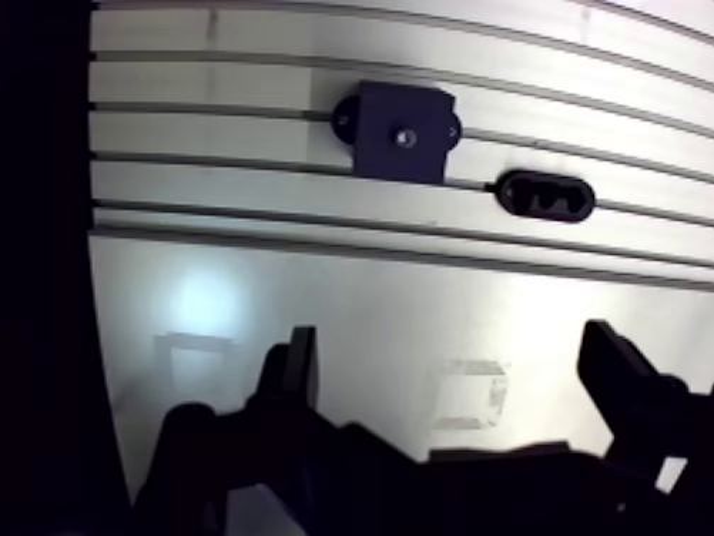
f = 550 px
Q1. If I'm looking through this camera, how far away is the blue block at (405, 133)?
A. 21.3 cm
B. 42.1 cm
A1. B.

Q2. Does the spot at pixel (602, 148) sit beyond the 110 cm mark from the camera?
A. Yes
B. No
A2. B.

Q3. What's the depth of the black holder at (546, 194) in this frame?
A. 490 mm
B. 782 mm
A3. A.

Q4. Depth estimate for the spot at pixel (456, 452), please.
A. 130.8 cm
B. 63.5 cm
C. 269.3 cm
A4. B.

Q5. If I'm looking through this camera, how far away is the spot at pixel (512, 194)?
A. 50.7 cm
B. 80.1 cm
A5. A.

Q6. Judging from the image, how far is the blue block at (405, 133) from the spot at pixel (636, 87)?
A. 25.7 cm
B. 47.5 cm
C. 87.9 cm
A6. A.

